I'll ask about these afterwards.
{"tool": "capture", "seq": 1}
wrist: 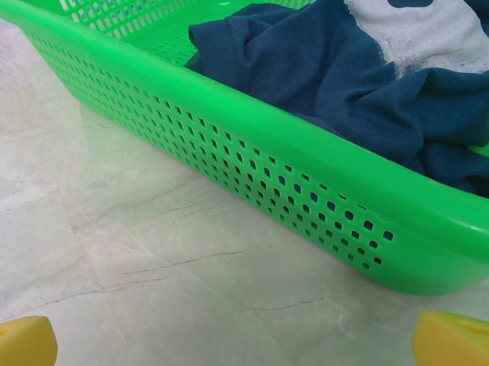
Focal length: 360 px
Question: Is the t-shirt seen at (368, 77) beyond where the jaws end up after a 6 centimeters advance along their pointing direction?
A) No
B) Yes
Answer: B

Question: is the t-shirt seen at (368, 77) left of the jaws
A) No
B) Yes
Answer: A

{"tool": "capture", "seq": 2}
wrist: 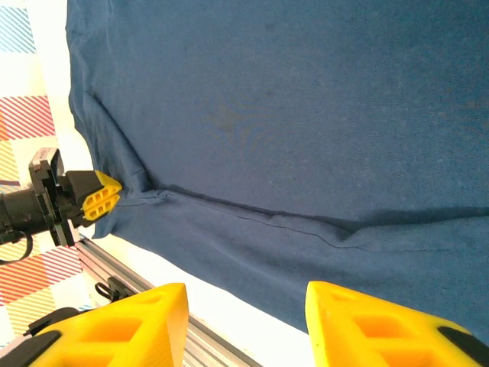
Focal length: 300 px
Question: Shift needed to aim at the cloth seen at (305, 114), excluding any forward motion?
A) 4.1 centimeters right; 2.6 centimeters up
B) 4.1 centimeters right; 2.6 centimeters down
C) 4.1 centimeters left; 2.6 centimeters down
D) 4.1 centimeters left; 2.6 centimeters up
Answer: A

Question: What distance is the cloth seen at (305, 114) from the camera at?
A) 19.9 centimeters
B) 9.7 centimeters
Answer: A

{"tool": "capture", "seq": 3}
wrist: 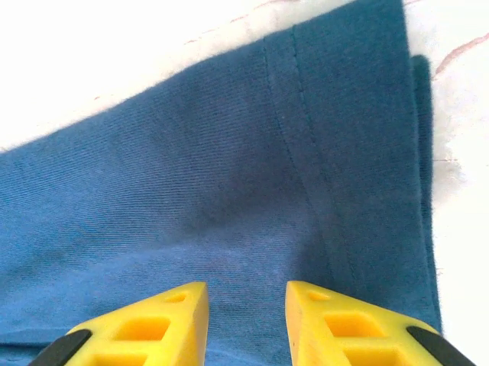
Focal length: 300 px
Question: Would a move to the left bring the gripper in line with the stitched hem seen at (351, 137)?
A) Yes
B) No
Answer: B

